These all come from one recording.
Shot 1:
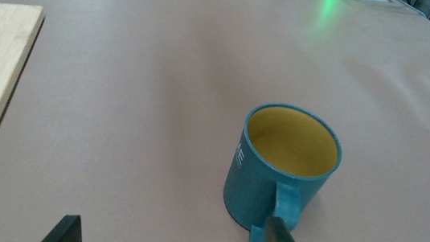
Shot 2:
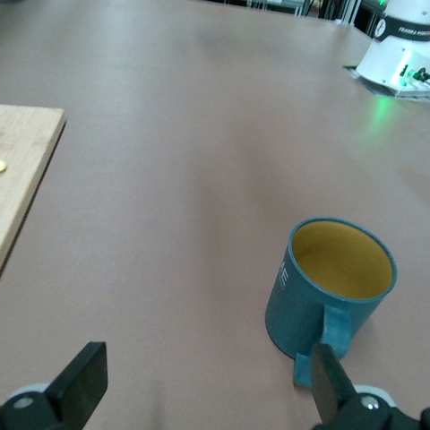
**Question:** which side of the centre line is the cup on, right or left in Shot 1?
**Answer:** right

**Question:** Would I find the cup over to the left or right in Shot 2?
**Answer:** right

